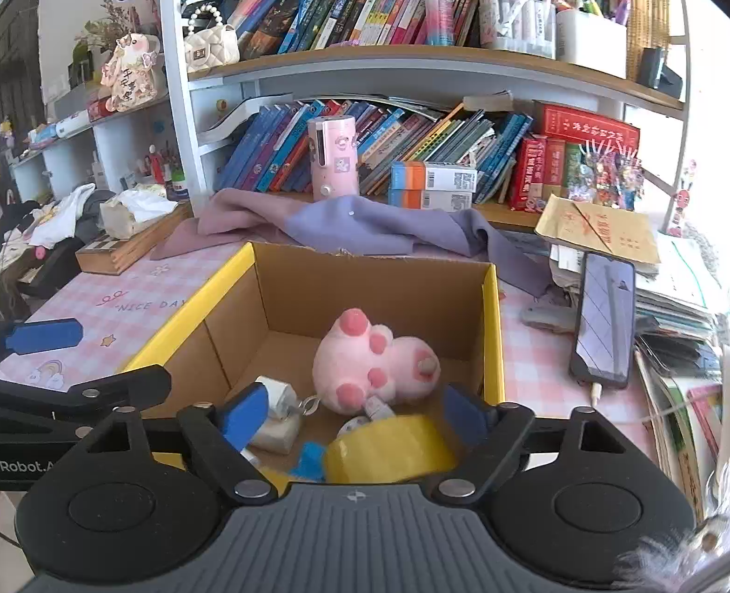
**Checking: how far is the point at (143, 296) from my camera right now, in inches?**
18.6 inches

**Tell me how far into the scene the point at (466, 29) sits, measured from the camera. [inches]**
17.3 inches

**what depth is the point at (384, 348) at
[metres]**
0.279 metres

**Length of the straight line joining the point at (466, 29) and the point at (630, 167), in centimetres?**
37.4 centimetres

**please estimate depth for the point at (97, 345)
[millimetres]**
380 millimetres

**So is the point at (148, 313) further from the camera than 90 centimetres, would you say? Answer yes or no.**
no

